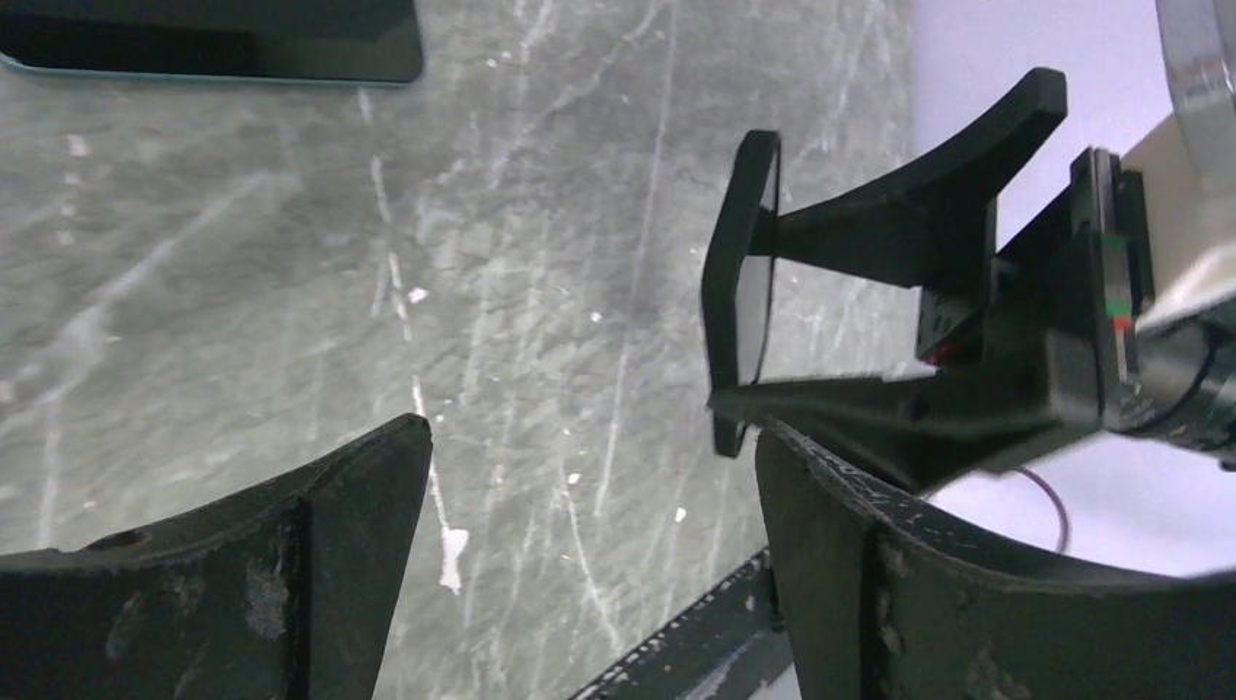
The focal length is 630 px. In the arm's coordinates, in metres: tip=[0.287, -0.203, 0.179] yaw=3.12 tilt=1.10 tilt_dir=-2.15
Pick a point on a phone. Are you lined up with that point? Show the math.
Phone: at (70, 44)
Going straight down, the gripper lands at: (321, 385)
Offset right in the picture ~ -0.080 m
Offset up in the picture ~ 0.113 m
Picture right, in the arm's axes = (cos(yaw), sin(yaw)) = (cos(3.12), sin(3.12)) = (-1.000, 0.022)
Picture up, in the arm's axes = (-sin(yaw), cos(yaw)) = (-0.022, -1.000)
Move = offset right * picture right + offset up * picture up = -0.080 * (-1.000, 0.022) + 0.113 * (-0.022, -1.000) = (0.078, -0.115) m
Goal = tip + move = (0.287, -0.203) + (0.078, -0.115) = (0.365, -0.318) m
Length of the move = sqrt(0.078**2 + (-0.115)**2) = 0.139 m
Lined up (within 0.02 m)? 0.139 >= 0.02, so no
